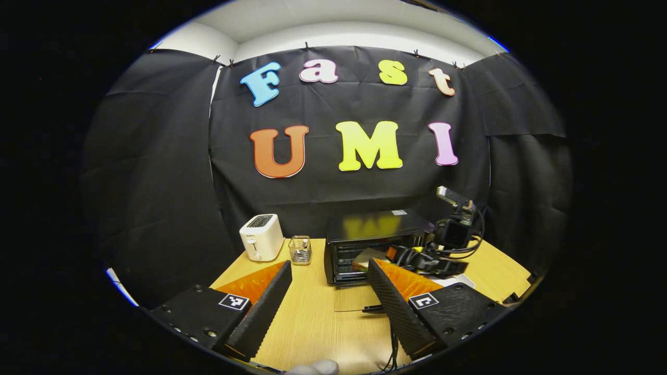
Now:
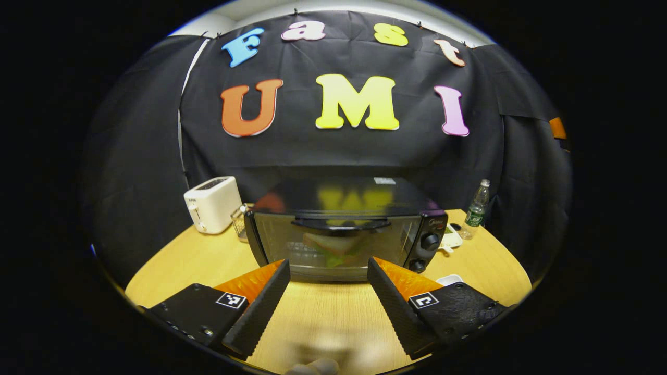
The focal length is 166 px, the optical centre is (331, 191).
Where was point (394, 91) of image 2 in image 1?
[397, 133]
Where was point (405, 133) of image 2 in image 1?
[407, 169]
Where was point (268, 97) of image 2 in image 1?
[297, 143]
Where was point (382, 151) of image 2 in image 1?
[391, 186]
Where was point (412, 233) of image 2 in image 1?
[418, 244]
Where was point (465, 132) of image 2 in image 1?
[454, 161]
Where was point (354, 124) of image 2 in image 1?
[368, 166]
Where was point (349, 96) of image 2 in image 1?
[363, 142]
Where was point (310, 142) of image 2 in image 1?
[335, 183]
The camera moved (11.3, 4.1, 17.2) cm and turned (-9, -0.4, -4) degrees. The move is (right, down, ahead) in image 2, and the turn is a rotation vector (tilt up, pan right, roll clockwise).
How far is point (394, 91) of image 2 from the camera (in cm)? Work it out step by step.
In image 1: (397, 133)
Lens distortion: too large to triangulate
Depth ≈ 52.1 cm
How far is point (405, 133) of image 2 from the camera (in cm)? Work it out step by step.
In image 1: (407, 169)
Lens distortion: too large to triangulate
Depth ≈ 55.9 cm
